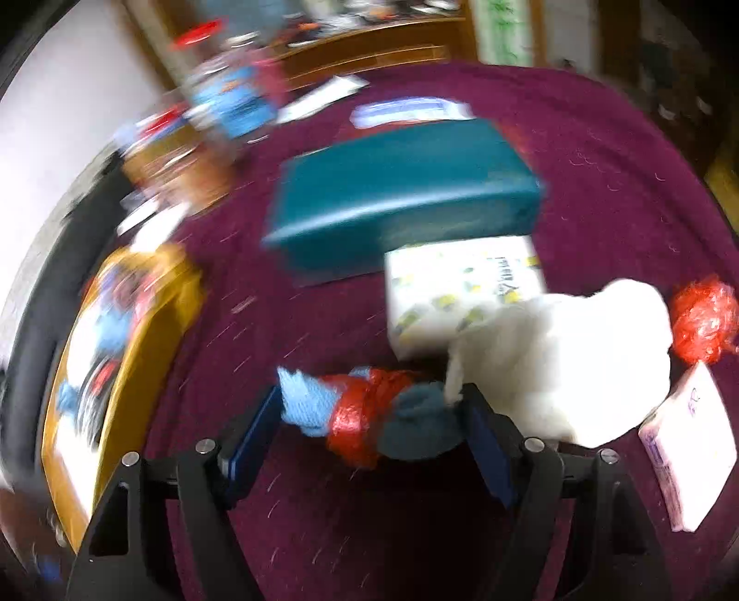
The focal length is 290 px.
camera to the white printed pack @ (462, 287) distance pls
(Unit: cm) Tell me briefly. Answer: Roughly 11.9 centimeters.
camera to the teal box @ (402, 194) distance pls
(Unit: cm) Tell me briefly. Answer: Roughly 11.9 centimeters.
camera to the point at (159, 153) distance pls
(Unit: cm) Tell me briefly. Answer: Roughly 19.8 centimeters.
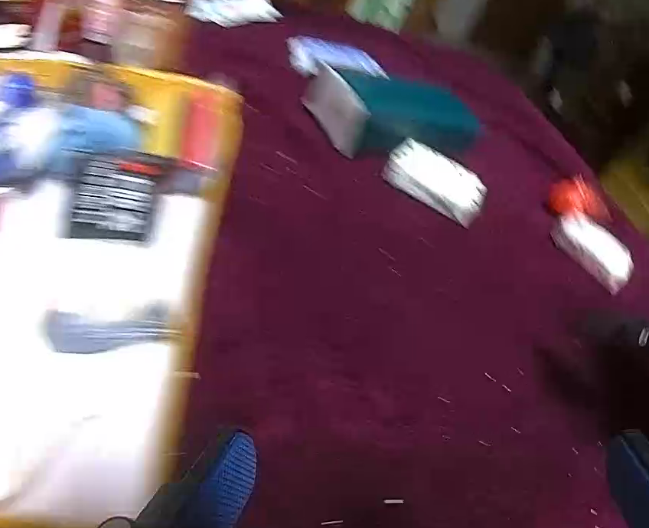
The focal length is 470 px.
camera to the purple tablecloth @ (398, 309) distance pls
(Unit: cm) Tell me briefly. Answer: Roughly 28.9 centimeters.
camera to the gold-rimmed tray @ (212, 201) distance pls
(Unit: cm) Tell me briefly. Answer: Roughly 31.0 centimeters.
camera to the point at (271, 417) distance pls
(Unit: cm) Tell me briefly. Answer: Roughly 21.2 centimeters.
